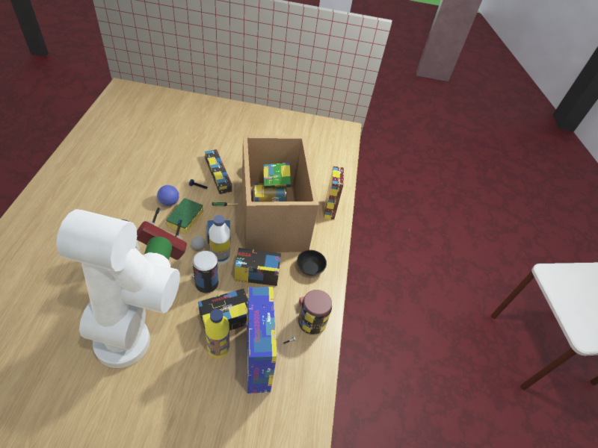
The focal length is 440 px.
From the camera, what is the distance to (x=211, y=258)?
118.4 cm

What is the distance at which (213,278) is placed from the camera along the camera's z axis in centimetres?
120.9

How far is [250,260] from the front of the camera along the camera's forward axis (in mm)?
1248

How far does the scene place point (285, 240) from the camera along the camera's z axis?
1328 mm

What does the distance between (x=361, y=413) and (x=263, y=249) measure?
41.48 inches

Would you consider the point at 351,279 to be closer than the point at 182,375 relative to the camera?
No

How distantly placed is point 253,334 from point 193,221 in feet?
1.836

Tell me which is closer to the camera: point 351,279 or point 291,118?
point 291,118

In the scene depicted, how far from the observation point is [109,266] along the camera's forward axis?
0.840m

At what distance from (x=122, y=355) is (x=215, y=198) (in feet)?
1.975

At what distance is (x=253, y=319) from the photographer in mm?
977

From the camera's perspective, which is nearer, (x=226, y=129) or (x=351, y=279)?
(x=226, y=129)

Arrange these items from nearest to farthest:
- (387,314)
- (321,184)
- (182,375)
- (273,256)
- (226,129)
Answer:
(182,375) → (273,256) → (321,184) → (226,129) → (387,314)

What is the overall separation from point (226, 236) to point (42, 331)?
0.525 metres

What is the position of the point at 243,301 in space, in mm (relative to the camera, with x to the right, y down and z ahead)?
(-149, 207, 1172)

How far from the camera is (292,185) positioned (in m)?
1.561

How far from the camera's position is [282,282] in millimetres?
1304

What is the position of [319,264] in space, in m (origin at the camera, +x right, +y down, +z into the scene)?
(0.063, 0.126, 1.351)

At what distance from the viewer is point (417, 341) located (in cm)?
221.6

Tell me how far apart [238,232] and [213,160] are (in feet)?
1.036

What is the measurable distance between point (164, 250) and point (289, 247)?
419mm

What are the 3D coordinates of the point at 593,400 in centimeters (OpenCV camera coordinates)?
(142.1, 85.4, 211.7)

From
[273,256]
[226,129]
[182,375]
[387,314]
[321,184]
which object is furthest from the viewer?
[387,314]
